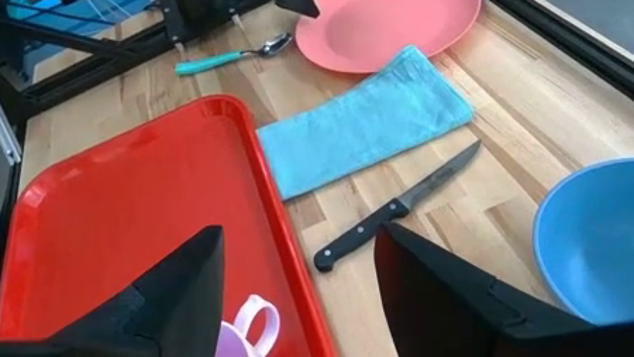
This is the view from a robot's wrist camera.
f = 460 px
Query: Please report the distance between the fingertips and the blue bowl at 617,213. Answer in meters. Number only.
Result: 0.366
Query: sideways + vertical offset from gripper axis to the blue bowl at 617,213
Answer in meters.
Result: 0.272 right; 0.105 down
